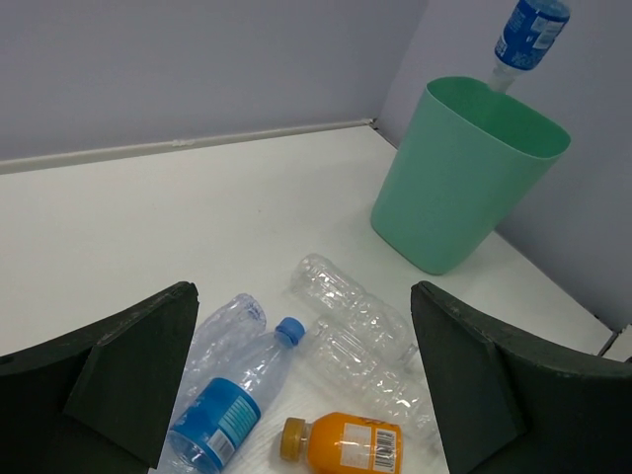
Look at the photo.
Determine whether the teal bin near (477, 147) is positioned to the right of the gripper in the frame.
Yes
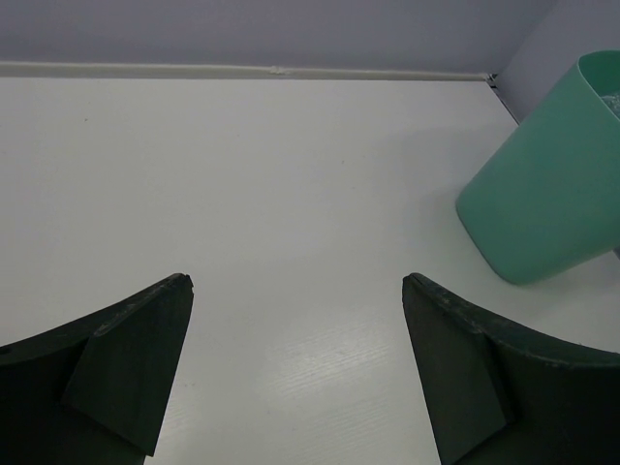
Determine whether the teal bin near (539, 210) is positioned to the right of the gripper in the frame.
Yes
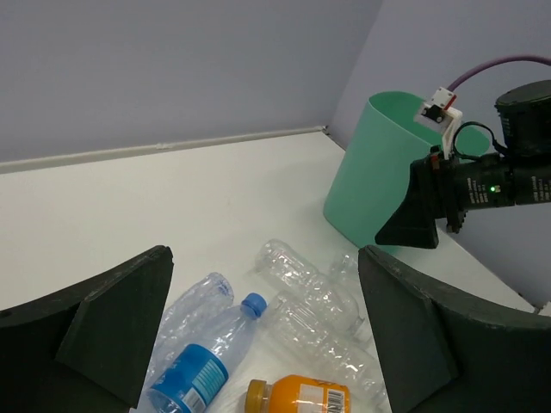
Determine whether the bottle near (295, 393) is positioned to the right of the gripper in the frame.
Yes
